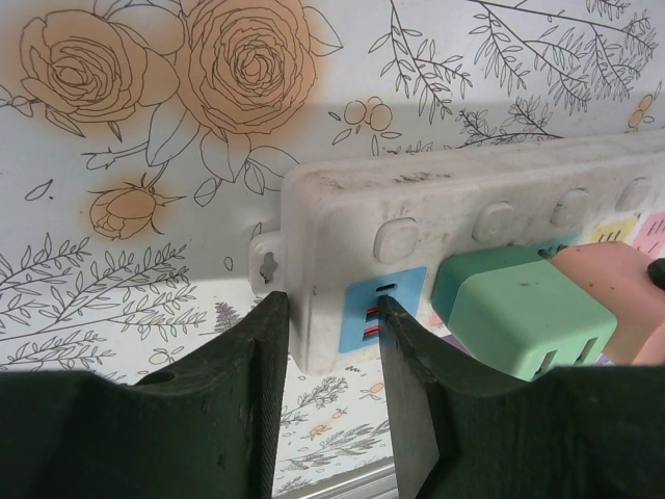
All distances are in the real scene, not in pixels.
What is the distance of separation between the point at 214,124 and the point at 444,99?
83 mm

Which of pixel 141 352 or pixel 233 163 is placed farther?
pixel 141 352

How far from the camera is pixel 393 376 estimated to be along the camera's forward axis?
10.8 centimetres

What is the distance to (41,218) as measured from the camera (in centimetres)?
11.4

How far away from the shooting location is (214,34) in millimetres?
107

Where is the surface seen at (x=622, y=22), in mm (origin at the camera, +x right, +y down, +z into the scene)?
(120, -93, 164)

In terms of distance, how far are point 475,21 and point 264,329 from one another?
0.401 feet

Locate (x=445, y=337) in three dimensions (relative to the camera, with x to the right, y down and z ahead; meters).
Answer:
(0.052, 0.039, 0.180)

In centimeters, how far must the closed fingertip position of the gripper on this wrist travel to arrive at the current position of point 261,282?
2.9

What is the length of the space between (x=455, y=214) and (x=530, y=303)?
0.122 feet

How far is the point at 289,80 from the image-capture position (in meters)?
0.12

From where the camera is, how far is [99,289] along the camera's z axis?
5.22 inches

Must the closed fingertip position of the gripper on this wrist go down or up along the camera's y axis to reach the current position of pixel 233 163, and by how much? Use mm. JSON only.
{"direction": "up", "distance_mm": 46}

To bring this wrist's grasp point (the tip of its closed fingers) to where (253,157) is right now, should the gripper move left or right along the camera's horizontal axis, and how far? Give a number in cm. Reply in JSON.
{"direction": "left", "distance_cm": 2.5}

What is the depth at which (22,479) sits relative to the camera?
0.03 meters

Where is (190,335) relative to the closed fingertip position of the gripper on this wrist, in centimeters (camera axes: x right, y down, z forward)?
(-5.5, 1.5, 1.0)

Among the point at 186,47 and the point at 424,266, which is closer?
the point at 186,47

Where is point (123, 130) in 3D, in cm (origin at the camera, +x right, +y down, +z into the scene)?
(-5.6, -3.3, 11.0)

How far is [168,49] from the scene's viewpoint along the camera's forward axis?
0.10 metres

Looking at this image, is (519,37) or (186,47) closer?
(186,47)

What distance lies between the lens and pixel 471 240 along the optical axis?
0.15 meters

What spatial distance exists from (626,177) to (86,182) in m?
0.20

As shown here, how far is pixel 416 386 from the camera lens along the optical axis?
0.07 meters

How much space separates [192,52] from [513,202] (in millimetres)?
116

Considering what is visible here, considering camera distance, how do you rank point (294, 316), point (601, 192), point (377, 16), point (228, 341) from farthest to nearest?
point (601, 192) > point (294, 316) > point (377, 16) > point (228, 341)

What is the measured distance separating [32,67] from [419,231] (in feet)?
0.37

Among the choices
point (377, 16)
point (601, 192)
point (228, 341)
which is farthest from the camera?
point (601, 192)
